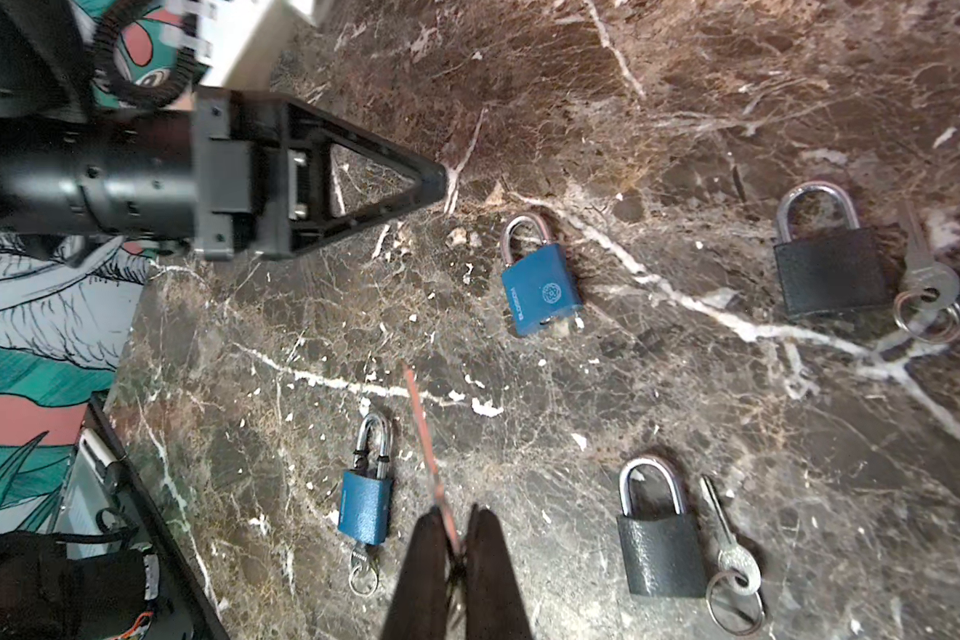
Question: Quick check: width of the blue padlock @ (540, 289)?
Options: 3.6 cm | 5.8 cm | 9.3 cm
Answer: 3.6 cm

Question: the depth at the blue padlock @ (540, 289)?
Options: 25.7 cm | 50.4 cm
Answer: 25.7 cm

Question: In this picture, how far from the camera is the black padlock @ (826, 268)?
Options: 11.0 cm | 31.6 cm | 18.6 cm | 6.5 cm
Answer: 18.6 cm

Question: Tell me how far into the scene the small key @ (734, 559) sits, measured from the camera.
Options: 11.2 cm | 19.2 cm
Answer: 19.2 cm

